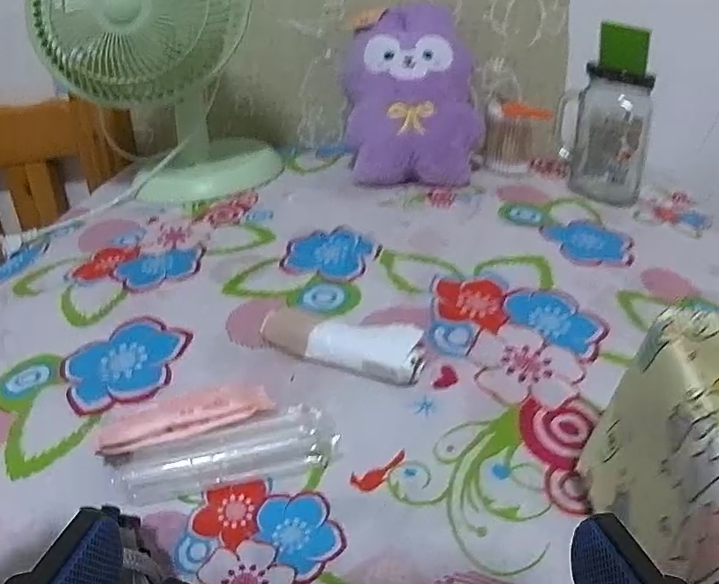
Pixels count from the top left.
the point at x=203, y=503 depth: 22.5 cm
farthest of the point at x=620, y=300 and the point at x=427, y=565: the point at x=620, y=300
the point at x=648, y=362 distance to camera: 16.8 cm
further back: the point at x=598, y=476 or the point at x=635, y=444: the point at x=598, y=476
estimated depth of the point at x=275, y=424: 25.4 cm
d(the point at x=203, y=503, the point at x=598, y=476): 17.3 cm
